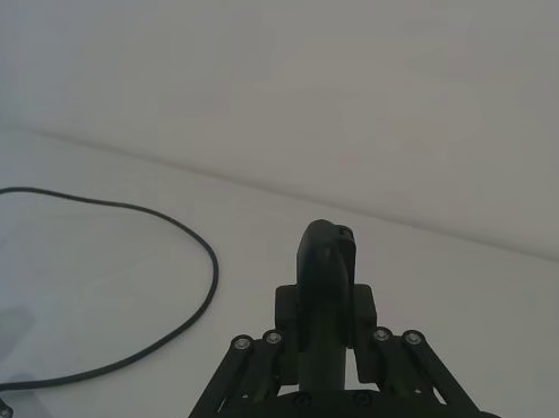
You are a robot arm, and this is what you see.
**Does point x=58, y=279 lie beyond 900 mm of the camera?**
No.

**Does point x=11, y=313 lie beyond 700 mm of the camera?**
No.

**Does point x=172, y=87 lie beyond 1100 mm of the camera?**
No.

**Does point x=414, y=46 lie beyond 160 mm of the camera?**
Yes.

**Does point x=422, y=254 lie beyond 170 mm of the camera?**
Yes.

**Does point x=231, y=381 lie beyond 250 mm of the camera?**
No.

**Measure how far point x=422, y=254 and point x=172, y=87 are from each other. Measure in millimetres. Tell me briefly.**
The straight-line distance between point x=422, y=254 and point x=172, y=87 is 328 mm.

**From where this photo was taken, how far away is point x=490, y=18 (millimetres)? Tell me briefly.**
Looking through the camera, point x=490, y=18 is about 325 mm away.

